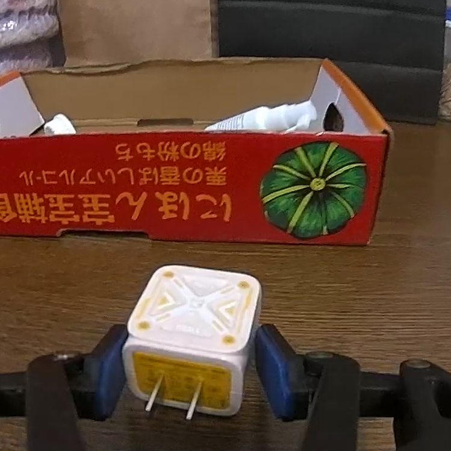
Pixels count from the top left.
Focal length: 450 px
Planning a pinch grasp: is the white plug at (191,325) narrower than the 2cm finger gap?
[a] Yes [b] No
b
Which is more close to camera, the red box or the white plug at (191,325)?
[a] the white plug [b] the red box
a
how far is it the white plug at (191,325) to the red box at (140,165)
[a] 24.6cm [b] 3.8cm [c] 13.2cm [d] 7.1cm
c
